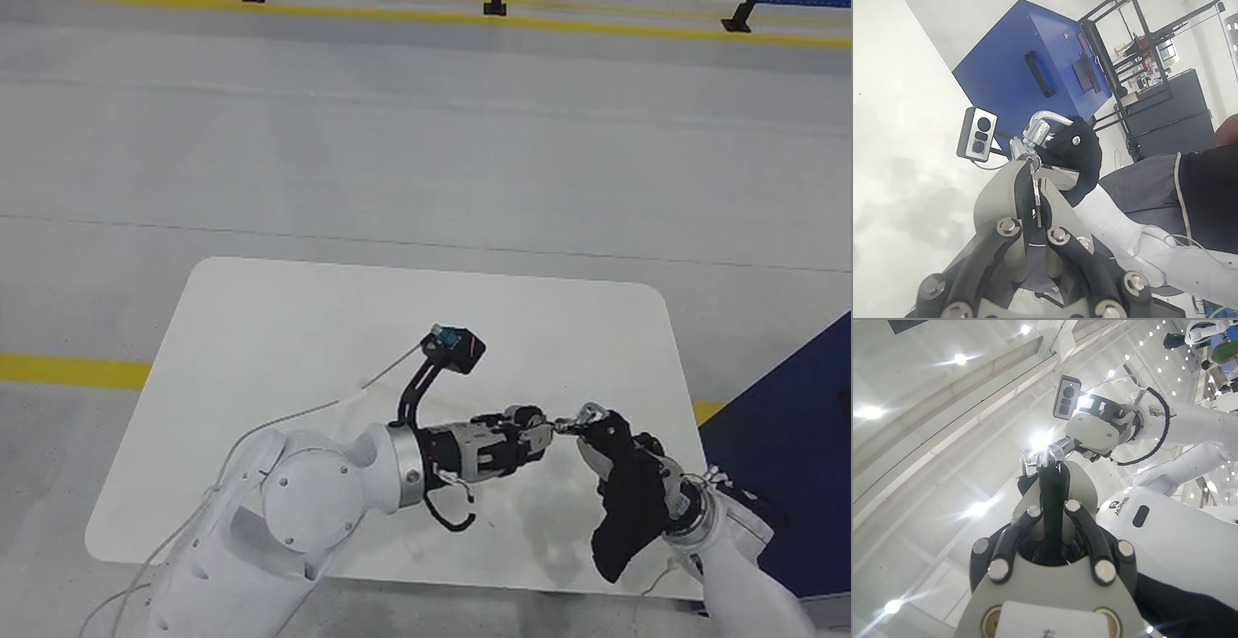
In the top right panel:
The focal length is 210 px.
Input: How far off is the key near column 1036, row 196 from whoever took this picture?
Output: 11.9 centimetres.
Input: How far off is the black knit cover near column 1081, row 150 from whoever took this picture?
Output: 17.8 centimetres.
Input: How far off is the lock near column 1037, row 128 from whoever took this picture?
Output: 15.9 centimetres.
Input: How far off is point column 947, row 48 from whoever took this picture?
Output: 142.1 centimetres.
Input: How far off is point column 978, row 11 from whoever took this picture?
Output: 181.1 centimetres.
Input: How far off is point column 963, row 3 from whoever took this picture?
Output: 169.6 centimetres.
